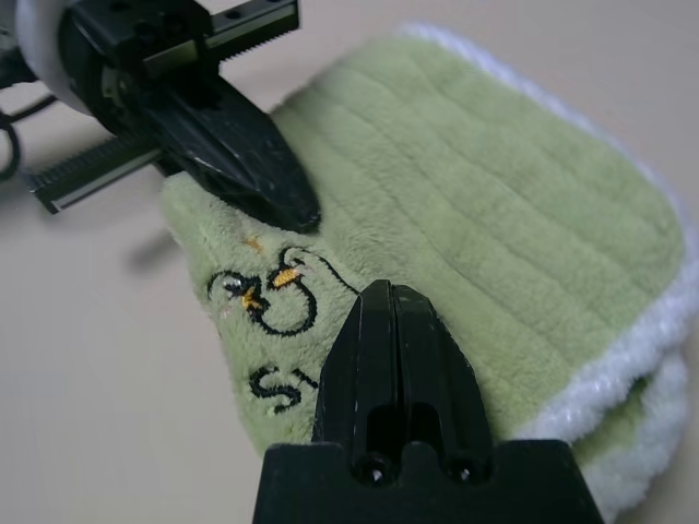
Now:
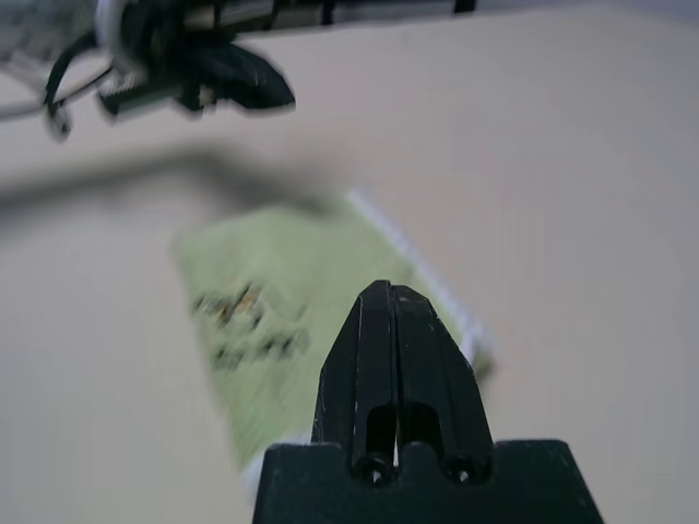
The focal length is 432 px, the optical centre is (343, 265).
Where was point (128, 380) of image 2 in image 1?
[166, 354]
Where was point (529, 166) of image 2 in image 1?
out of view
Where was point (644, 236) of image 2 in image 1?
out of view
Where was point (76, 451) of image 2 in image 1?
[113, 461]
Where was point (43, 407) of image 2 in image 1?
[65, 405]
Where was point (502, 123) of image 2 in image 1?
out of view
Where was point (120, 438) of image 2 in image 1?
[167, 436]
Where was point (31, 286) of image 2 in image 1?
[36, 251]
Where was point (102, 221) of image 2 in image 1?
hidden
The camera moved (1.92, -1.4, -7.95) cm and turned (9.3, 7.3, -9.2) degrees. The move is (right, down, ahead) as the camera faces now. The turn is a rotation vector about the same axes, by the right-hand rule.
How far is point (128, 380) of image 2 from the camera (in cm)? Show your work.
Match in image 1: (166, 354)
Lens distortion: small
With the camera's turn undone = (166, 354) rotated by (-9.3, -7.3, 9.2) degrees = (68, 401)
Parallax in x = 68 - 128 = -60 px
Pixels from centre = 68 - 343 = -275 px
Depth = (focal length * move right - pixels from centre * move ahead) / parallax = (432 * 1.92 - (-275) * (-7.95)) / (-60) = (829.44 - 2186.25) / (-60) = -1356.81 / (-60) = 22.6 cm
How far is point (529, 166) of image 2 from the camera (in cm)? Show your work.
Match in image 1: out of view, so can't triangulate
Depth by eye ≈ 42.6 cm
